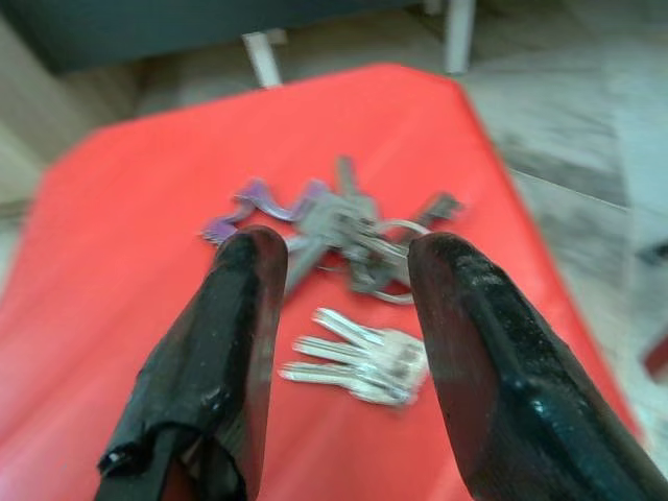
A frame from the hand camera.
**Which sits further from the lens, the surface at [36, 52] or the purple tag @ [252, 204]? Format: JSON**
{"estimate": "surface at [36, 52]"}

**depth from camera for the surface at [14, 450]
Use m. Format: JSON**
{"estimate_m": 0.163}

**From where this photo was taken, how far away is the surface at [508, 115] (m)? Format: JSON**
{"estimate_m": 0.817}

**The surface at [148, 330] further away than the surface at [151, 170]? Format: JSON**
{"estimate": false}

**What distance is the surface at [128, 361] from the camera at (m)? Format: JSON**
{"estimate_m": 0.175}

